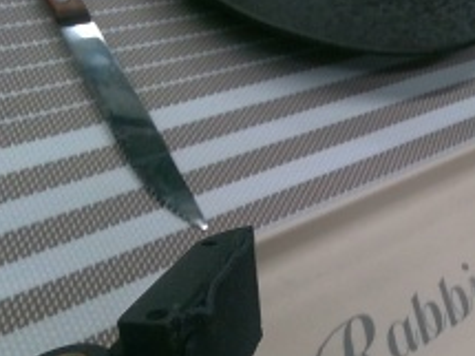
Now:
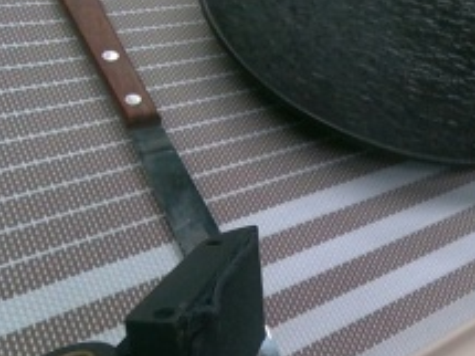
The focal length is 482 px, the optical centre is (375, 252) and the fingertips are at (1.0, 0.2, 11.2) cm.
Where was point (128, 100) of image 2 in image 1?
out of view
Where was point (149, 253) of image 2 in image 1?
[78, 131]
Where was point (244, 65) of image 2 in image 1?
out of view
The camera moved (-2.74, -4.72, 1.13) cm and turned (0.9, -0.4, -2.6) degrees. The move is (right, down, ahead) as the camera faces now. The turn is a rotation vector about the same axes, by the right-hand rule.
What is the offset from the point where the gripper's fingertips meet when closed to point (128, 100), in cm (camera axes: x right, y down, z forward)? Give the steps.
Same point in image 1: out of view, so can't triangulate
Estimated depth ≈ 18.3 cm
Right of the camera = (x − centre x) × depth ÷ focal length = (128 − 375) × 18.3 ÷ 482 = -9.4 cm
Down from the camera = (y − centre y) × depth ÷ focal length = (100 − 252) × 18.3 ÷ 482 = -5.8 cm
Offset = (right, down, depth) − fingertips = (-9.4, -5.8, 18.3) − (1.0, 0.2, 11.2) = (-10.4, -6.0, 7.1) cm
Would the fingertips close on that exact spot? no
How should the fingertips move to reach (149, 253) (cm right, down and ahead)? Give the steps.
Same point in image 1: (78, 131)
Lens distortion: small
With the camera's turn undone = (78, 131) rotated by (-0.9, 0.4, 2.6) degrees = (89, 126)
Shift in y = 126 − 253 = -127 px
Pixels from centre = 126 − 252 = -126 px
Depth = (focal length × move down − pixels from centre × move ahead) ÷ shift = (482 × (-4.72) − (-126) × 1.13) ÷ (-127) = (-2275.04 − (-142.38)) ÷ (-127) = -2132.66 ÷ (-127) = 16.8 cm
Right of the camera = (x − centre x) × depth ÷ focal length = (149 − 375) × 16.8 ÷ 482 = -7.9 cm
Down from the camera = (y − centre y) × depth ÷ focal length = (253 − 252) × 16.8 ÷ 482 = 0.0 cm
Offset = (right, down, depth) − fingertips = (-7.9, 0.0, 16.8) − (1.0, 0.2, 11.2) = (-8.9, -0.2, 5.6) cm
Would the fingertips close on that exact spot? no
